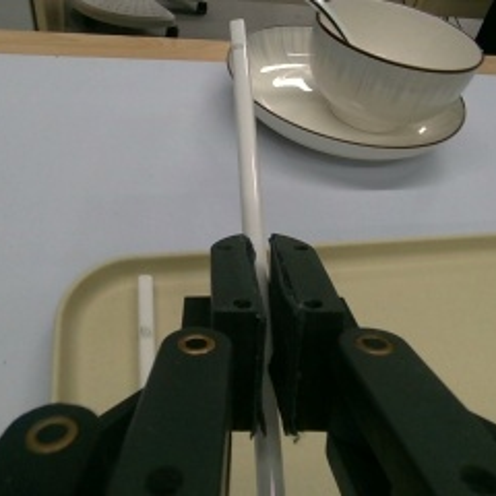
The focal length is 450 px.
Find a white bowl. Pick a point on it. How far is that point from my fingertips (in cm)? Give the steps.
Where the fingertips would meet: pixel (251, 278), depth ≈ 11.4 cm
White bowl: pixel (391, 77), depth ≈ 27.0 cm
Forward = object depth - fingertip depth = 27.0 - 11.4 = 15.6 cm
Right of the fingertips ≈ 9.8 cm
Down from the fingertips ≈ -11.1 cm
Total distance = √(forward² + right² + down²) = √(15.6² + 9.8² + (-11.1)²) = 21.5 cm
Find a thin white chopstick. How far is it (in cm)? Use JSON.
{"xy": [269, 453], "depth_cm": 8.5}
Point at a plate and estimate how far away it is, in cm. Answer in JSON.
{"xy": [275, 56], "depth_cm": 37.9}
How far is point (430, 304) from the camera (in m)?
0.232
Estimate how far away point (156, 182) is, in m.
0.275
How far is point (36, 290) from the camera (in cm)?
21.2
